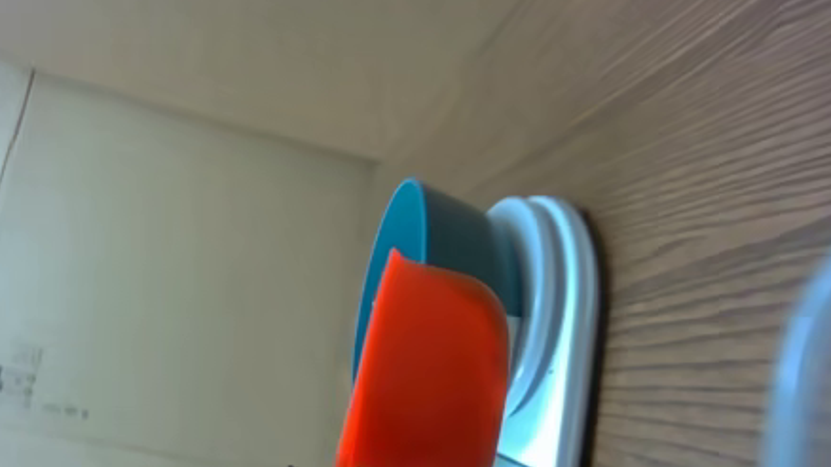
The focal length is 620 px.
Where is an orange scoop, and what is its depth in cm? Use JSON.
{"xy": [424, 414], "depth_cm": 11.4}
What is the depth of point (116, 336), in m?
1.115
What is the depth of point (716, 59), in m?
0.279
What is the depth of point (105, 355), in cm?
111.3
